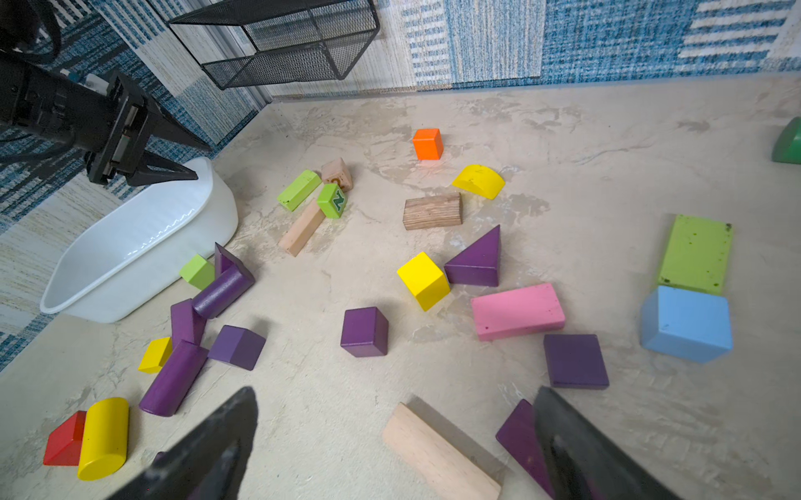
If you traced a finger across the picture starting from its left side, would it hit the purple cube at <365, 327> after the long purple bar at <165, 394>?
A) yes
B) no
A)
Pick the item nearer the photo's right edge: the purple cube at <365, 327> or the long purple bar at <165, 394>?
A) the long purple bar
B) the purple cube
B)
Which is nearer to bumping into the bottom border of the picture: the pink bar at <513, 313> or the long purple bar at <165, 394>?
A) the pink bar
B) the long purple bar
B)
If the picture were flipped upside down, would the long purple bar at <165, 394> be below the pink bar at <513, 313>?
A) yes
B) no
B)
